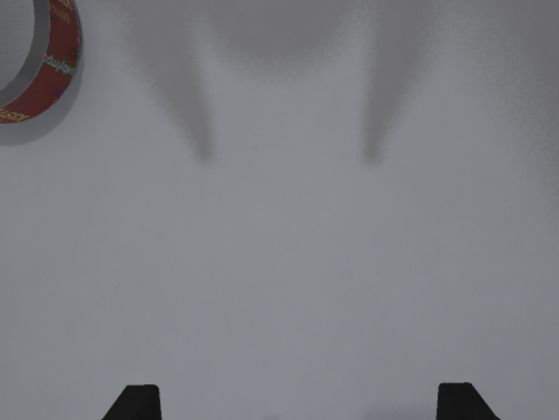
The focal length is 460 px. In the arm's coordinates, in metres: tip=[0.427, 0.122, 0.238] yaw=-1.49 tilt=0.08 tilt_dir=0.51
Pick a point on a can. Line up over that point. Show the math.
Can: at (5, 57)
Spot straight below the gripper: (306, 288)
Error right in the picture ≈ -0.130 m
Error up in the picture ≈ 0.110 m
Picture right, in the arm's axes = (cos(yaw), sin(yaw)) = (cos(-1.49), sin(-1.49)) = (0.081, -0.997)
Picture up, in the arm's axes = (-sin(yaw), cos(yaw)) = (0.997, 0.081)
Move = error right × picture right + error up × picture up = -0.130 × (0.081, -0.997) + 0.110 × (0.997, 0.081) = (0.099, 0.139) m
Goal = tip + move = (0.427, 0.122) + (0.099, 0.139) = (0.526, 0.261) m
Length of the move = √(0.099² + 0.139²) = 0.171 m
Lined up before moving (within 0.02 m)? 0.171 ≥ 0.02, so no
